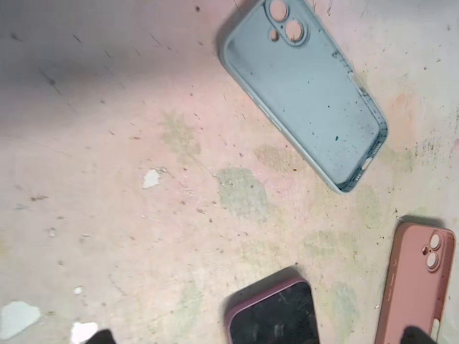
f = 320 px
According to the wrist camera, the pale blue phone case at (297, 79) sits relative to the claw's center line at 0.028 metres up.
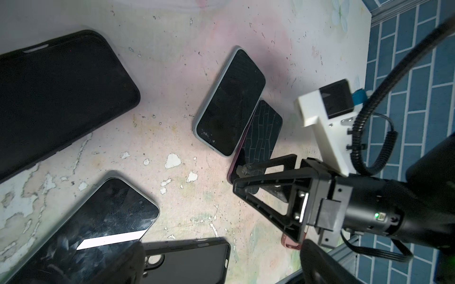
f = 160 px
According to the wrist camera, the phone at (221, 120) sits relative to the claw's center line at 0.025 metres up.
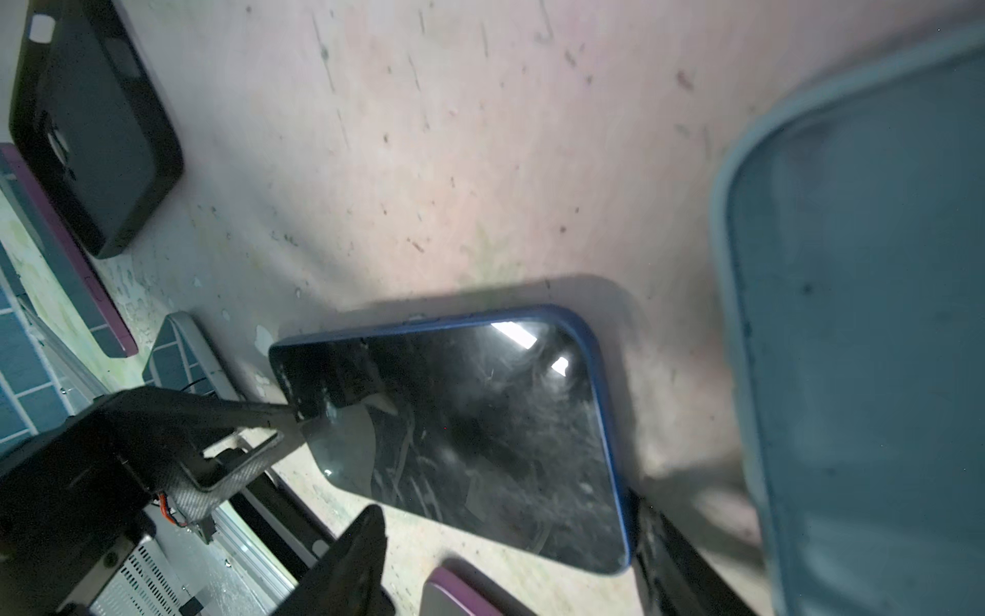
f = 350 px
According to the wrist camera, the phone at (456, 411) sits relative to the claw's center line at 0.020 metres up.
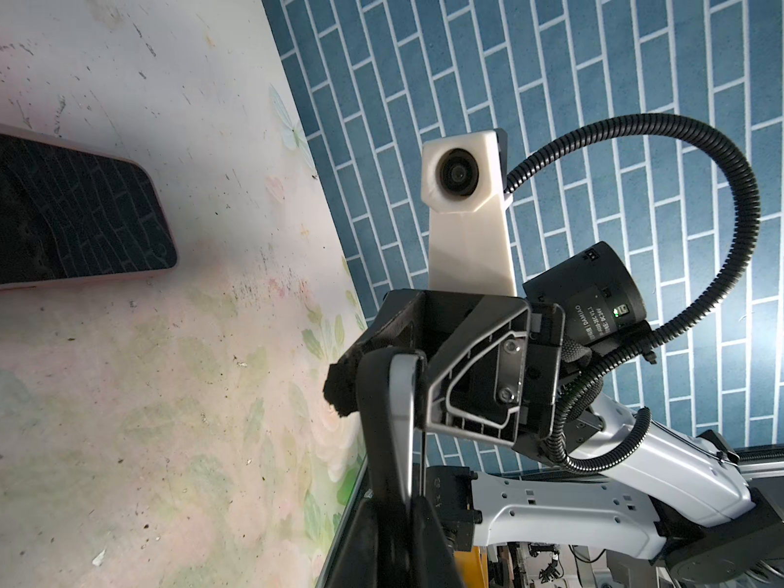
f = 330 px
According to the wrist camera, the phone at (47, 213) sits relative to the claw's center line at 0.058 metres up.
